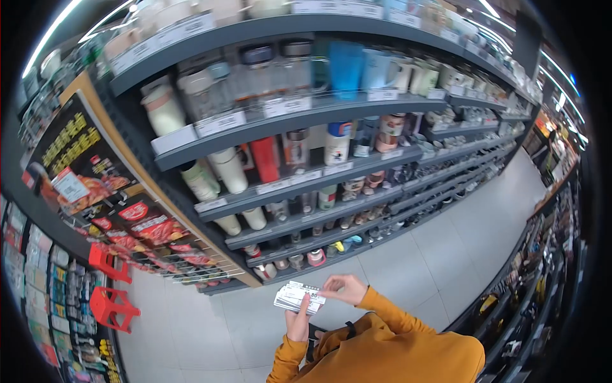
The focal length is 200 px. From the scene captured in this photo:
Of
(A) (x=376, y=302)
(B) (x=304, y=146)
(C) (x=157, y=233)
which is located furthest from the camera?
(B) (x=304, y=146)

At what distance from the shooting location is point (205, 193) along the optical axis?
544 mm

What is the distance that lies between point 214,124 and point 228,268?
80.9cm

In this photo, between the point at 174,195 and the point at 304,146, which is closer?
the point at 174,195

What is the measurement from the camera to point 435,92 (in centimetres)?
44.6

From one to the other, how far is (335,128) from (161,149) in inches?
17.59

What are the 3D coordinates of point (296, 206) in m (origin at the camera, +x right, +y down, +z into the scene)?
(0.004, 0.052, 0.908)

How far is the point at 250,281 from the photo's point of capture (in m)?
1.31

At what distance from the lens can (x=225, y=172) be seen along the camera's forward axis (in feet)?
1.80

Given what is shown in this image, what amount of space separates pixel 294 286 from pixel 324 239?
0.74m

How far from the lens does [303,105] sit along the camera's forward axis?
0.39m

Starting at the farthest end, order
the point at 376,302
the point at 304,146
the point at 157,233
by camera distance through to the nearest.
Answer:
the point at 304,146 > the point at 157,233 > the point at 376,302

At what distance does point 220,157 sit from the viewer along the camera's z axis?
0.50m

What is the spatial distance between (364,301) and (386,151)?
50.9 centimetres

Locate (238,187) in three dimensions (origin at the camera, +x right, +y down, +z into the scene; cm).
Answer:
(-18.1, -2.5, 60.7)

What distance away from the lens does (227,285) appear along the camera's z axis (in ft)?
4.45

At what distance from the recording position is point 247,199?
1.947 ft

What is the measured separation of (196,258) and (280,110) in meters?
0.57

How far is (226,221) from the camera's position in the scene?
2.425 feet

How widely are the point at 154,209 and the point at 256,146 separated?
1.027ft

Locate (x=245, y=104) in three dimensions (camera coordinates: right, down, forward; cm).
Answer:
(-12.1, -22.4, 43.1)

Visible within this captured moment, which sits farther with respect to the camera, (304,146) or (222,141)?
(304,146)

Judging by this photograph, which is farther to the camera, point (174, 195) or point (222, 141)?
point (174, 195)
